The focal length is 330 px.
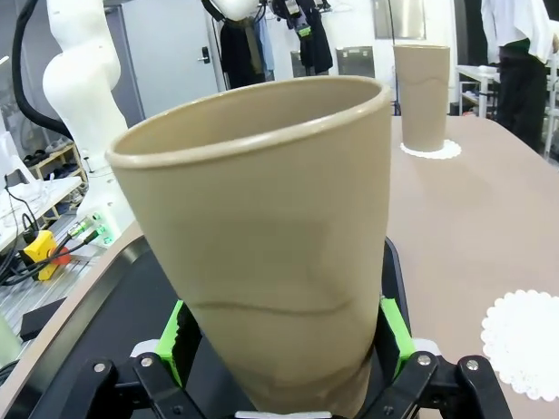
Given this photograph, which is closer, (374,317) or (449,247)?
(374,317)

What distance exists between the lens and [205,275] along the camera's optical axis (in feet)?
0.239

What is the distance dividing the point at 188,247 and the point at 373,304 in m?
0.060

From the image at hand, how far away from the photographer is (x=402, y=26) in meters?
3.103

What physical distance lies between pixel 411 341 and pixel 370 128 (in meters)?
0.077

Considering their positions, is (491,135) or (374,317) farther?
(491,135)

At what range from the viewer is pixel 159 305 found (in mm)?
247

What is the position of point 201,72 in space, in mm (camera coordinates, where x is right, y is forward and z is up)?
(-915, 3591, 1623)

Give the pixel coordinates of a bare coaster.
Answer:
(530,342)

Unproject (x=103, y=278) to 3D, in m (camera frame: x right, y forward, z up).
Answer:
(-0.164, 0.273, -0.064)

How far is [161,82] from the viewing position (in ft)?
12.027

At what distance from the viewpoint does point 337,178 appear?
0.061 metres

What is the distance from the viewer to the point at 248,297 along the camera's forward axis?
7.5cm

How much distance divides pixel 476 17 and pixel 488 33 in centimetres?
192.7

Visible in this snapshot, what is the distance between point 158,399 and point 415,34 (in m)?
3.974

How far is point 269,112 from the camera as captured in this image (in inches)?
4.63

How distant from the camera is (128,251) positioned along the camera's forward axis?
313 millimetres

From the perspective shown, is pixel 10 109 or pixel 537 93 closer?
pixel 537 93
